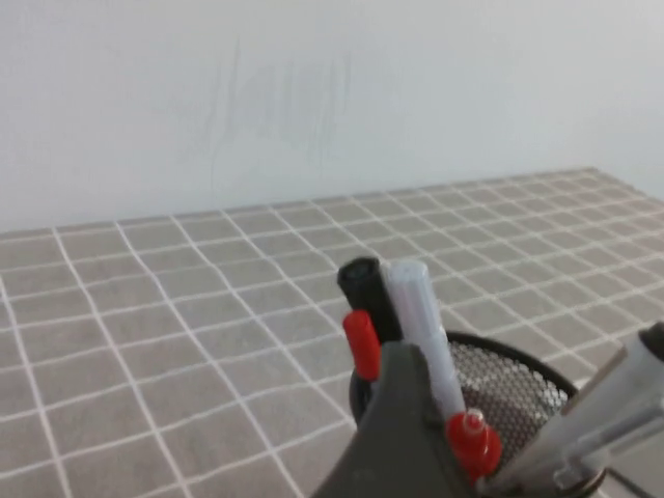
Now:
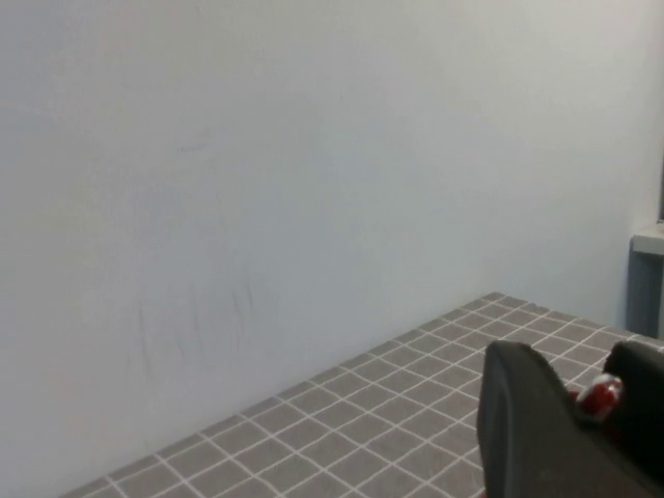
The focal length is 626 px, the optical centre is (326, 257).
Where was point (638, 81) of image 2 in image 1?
out of view
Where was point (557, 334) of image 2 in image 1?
[651, 214]
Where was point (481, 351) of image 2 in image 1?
[567, 209]
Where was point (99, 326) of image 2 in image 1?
[193, 54]
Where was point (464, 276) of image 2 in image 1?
[565, 138]
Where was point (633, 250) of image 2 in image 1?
out of view
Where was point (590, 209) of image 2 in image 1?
out of view
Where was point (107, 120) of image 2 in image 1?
out of view
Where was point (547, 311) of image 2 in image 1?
[643, 194]
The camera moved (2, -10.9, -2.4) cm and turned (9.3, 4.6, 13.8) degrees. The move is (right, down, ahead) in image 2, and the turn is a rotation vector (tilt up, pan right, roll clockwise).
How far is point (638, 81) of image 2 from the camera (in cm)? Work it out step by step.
Match in image 1: out of view, so can't triangulate
Estimated depth ~ 109.1 cm
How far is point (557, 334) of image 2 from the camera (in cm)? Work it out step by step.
Match in image 1: (651, 214)
Lens distortion: small
Corrected for the turn = (651, 214) rotated by (-9.3, -4.6, -13.8) degrees = (581, 247)
Shift in y = 247 - 334 = -87 px
Pixels from centre = 247 - 257 = -10 px
Depth = (focal length * move down - pixels from centre * move ahead) / shift = (626 * (-10.9) - (-10) * (-2.4)) / (-87) = (-6823.4 - 24) / (-87) = -6847.4 / (-87) = 78.7 cm
